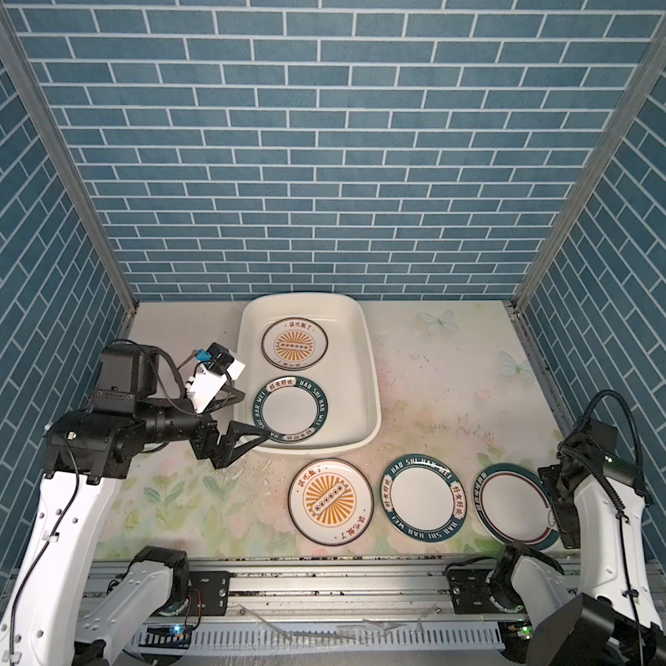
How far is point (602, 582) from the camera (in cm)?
43.0
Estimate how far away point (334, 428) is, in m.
0.965
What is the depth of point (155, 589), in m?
0.600
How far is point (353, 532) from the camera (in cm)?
81.5
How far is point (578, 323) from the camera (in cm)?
102.1
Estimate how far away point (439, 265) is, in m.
1.174
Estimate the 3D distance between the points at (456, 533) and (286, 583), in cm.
34.7
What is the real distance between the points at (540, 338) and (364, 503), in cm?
73.5
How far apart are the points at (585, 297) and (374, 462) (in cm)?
64.7
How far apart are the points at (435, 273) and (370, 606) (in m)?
0.854
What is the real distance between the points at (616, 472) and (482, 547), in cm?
36.2
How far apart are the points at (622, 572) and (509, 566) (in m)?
0.273
